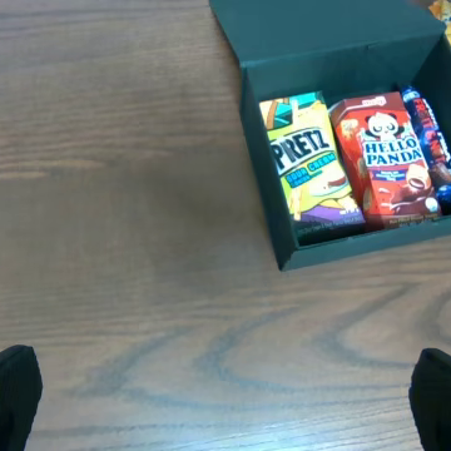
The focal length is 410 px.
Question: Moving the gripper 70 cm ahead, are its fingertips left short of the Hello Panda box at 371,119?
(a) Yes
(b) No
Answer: (b)

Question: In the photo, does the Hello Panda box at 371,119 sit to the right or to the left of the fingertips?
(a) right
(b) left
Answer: (a)

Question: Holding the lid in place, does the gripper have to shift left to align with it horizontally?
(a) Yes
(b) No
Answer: (b)

